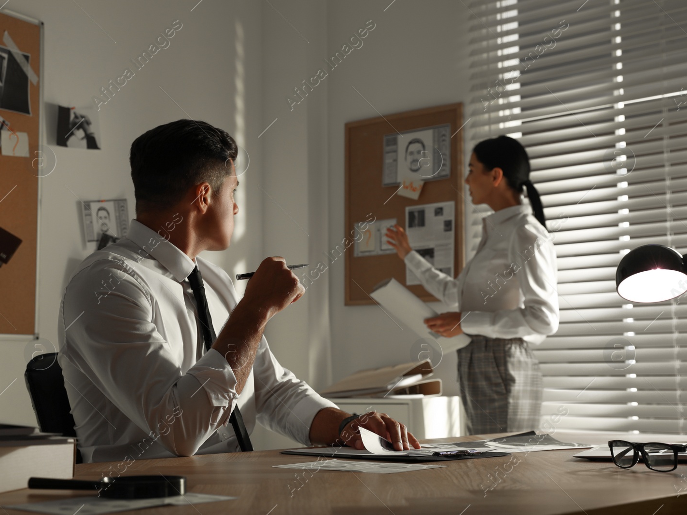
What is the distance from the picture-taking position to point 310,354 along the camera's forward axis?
3.63m

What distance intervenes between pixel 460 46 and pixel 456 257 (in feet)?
3.51

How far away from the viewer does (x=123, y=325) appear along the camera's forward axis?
1.19 metres

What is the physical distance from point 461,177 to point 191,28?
1.54 metres

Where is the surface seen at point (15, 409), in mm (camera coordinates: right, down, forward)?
(-1193, 552, 2534)

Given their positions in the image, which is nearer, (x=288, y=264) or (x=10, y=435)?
(x=10, y=435)

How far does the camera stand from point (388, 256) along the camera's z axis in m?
3.65

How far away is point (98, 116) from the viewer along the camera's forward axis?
2943 millimetres

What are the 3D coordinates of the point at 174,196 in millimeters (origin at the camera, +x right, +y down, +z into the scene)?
(-365, -131, 1510)

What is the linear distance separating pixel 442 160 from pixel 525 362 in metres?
1.29

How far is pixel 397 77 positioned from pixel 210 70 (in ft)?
3.21

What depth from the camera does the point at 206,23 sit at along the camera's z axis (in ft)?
11.9

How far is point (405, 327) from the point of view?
3528 millimetres

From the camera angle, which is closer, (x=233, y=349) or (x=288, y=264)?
(x=233, y=349)

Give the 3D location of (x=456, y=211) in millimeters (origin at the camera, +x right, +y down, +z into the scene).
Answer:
(553, -227, 3459)

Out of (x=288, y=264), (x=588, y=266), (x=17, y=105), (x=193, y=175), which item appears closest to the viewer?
(x=193, y=175)

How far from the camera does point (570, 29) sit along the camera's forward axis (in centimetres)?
332

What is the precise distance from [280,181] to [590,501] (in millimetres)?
3286

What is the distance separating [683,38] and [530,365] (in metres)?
1.61

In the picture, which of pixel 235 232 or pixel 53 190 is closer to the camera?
pixel 53 190

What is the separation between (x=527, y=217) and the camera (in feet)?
8.69

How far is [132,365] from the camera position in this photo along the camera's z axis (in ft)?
3.78

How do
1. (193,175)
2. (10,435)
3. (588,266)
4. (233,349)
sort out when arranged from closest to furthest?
(10,435) < (233,349) < (193,175) < (588,266)
